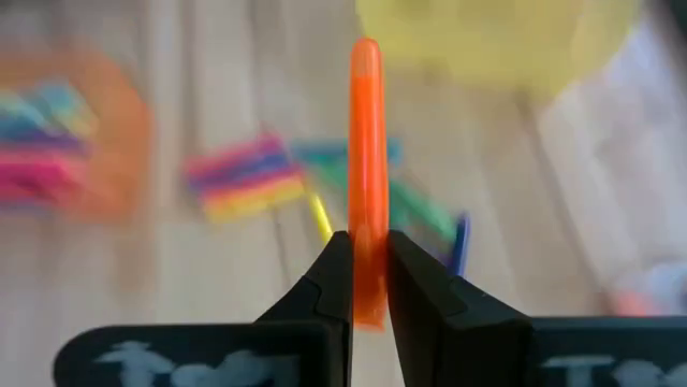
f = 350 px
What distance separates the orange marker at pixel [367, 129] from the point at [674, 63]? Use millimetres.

321 millimetres.

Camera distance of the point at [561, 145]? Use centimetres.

26.7 centimetres.

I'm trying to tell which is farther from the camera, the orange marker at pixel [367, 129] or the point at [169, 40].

The point at [169, 40].

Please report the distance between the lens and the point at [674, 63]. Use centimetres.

27.5 centimetres.

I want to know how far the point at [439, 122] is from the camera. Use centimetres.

28.2 centimetres.

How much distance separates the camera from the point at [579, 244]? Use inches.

9.7 inches.

